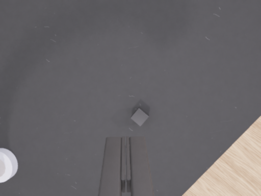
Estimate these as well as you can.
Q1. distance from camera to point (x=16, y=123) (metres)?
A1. 0.409m

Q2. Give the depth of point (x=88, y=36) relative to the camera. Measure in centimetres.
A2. 36.6cm

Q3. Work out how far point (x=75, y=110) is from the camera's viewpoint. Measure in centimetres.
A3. 38.6cm

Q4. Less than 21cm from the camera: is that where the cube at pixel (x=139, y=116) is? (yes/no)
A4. No

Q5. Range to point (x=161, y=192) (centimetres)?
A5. 37.7cm

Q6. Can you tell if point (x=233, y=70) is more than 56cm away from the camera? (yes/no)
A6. No

